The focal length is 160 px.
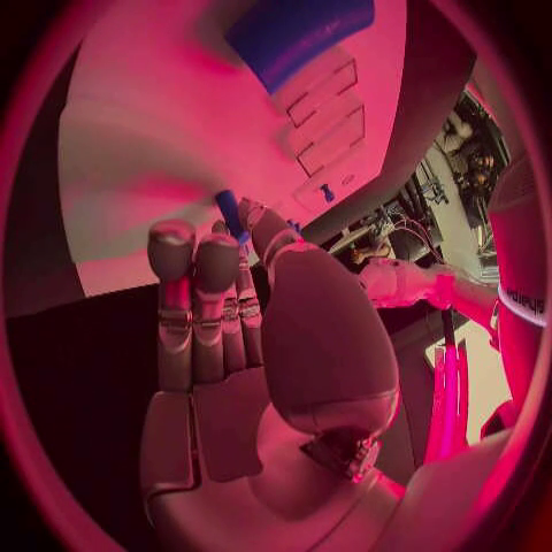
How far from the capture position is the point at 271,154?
0.117 m

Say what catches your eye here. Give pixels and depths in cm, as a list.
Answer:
- board (173, 127): 6.0 cm

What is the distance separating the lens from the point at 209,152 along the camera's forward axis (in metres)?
0.086

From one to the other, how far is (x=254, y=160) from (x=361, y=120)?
0.318 ft

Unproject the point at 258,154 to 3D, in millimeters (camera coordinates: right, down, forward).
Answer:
(-12, -78, 110)

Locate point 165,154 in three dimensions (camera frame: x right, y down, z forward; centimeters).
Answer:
(-6.5, -5.9, 6.9)

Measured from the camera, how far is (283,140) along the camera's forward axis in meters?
0.108

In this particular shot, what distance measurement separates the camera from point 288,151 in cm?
12.1

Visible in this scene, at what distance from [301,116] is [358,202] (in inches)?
14.77

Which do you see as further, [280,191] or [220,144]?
[280,191]

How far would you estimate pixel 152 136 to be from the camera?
0.056 metres

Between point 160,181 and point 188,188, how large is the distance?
0.023 m

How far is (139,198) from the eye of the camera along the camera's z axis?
8.1 centimetres

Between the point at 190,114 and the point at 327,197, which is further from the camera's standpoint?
the point at 327,197

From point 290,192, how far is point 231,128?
0.117 metres

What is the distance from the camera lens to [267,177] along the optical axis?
0.465ft

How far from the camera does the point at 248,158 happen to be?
109 millimetres

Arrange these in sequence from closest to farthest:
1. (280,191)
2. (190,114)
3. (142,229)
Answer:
1. (190,114)
2. (142,229)
3. (280,191)
